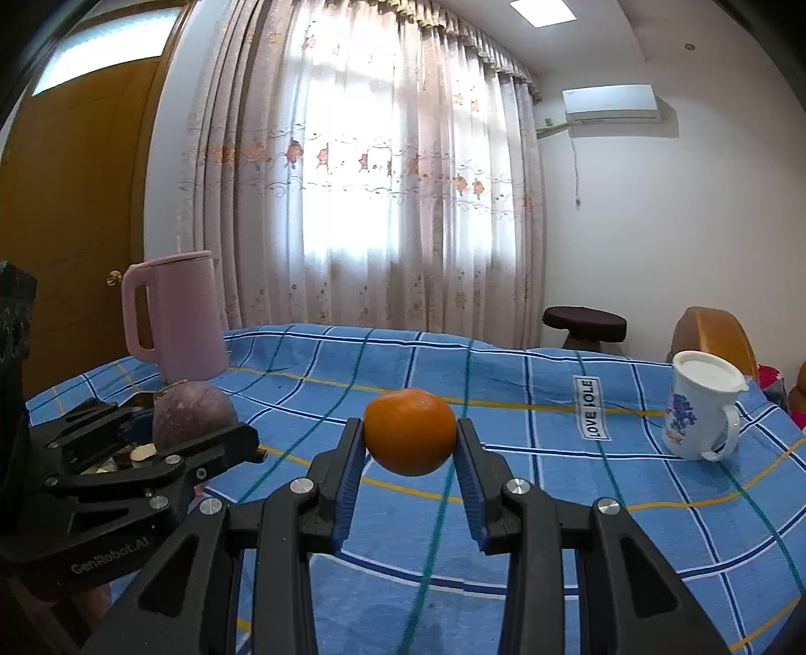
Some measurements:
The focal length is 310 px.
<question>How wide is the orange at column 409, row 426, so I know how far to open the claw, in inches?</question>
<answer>1.3</answer>
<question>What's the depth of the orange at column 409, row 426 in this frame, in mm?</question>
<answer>105</answer>
